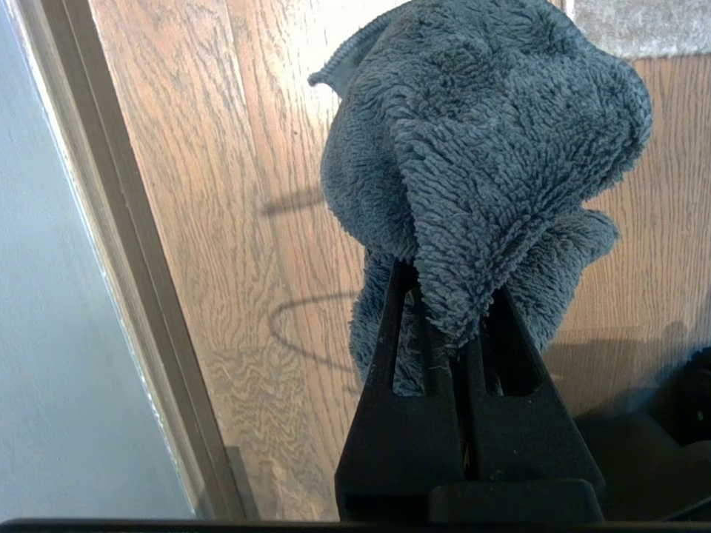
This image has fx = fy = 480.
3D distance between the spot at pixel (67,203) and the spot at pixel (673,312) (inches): 23.3
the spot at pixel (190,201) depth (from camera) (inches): 19.7
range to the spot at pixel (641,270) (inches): 18.9
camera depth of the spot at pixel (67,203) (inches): 16.2
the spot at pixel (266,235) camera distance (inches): 20.0
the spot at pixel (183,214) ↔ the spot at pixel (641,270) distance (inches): 18.7
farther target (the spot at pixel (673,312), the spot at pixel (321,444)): spot at pixel (321,444)
